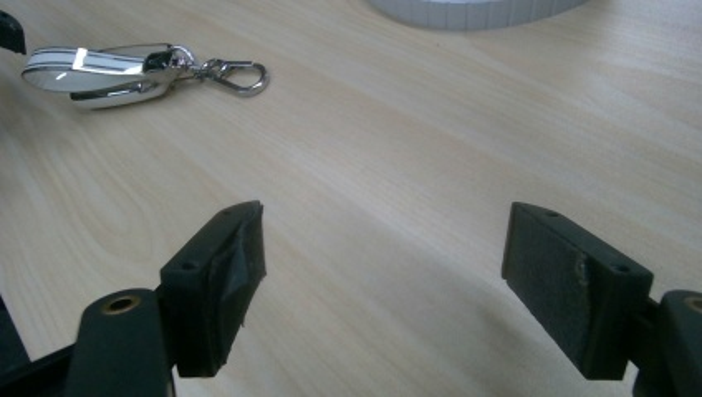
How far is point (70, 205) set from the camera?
19.5 centimetres

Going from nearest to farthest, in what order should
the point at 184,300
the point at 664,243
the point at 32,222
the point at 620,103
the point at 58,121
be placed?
the point at 184,300
the point at 664,243
the point at 620,103
the point at 32,222
the point at 58,121

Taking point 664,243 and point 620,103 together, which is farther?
point 620,103

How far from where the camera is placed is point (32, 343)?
16.2 centimetres

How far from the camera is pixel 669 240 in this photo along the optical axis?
123 mm

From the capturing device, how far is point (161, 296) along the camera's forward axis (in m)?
0.066

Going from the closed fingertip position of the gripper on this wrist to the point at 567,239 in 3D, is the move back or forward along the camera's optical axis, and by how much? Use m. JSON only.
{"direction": "back", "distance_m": 0.039}

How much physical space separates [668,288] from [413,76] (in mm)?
133

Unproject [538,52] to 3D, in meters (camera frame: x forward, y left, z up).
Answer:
(0.171, -0.091, 0.071)

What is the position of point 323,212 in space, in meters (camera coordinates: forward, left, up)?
(0.159, 0.011, -0.006)

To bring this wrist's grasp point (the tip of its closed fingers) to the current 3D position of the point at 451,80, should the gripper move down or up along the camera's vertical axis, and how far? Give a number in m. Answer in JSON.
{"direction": "up", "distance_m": 0.067}

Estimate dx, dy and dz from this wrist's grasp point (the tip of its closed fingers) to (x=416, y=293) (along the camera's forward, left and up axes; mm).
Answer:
(23, -16, -27)

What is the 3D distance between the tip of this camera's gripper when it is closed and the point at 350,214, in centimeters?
4.4

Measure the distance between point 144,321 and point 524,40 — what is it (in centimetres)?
19.5

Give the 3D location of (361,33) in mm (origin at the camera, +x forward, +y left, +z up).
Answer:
(205, -7, 95)

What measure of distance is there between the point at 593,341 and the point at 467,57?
0.493ft

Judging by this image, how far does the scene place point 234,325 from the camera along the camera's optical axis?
0.254ft

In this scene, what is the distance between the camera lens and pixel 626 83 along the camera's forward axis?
15.3cm

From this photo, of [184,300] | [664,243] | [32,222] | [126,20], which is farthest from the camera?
[126,20]

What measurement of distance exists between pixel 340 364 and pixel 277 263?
0.158ft

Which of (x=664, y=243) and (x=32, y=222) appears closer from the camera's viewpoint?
(x=664, y=243)

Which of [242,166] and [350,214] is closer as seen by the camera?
[350,214]

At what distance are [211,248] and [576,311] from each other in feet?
0.241

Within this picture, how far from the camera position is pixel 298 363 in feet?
0.435

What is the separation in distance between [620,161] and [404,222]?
8.7cm

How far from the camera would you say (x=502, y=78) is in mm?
169

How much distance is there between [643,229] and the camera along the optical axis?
12.7 cm
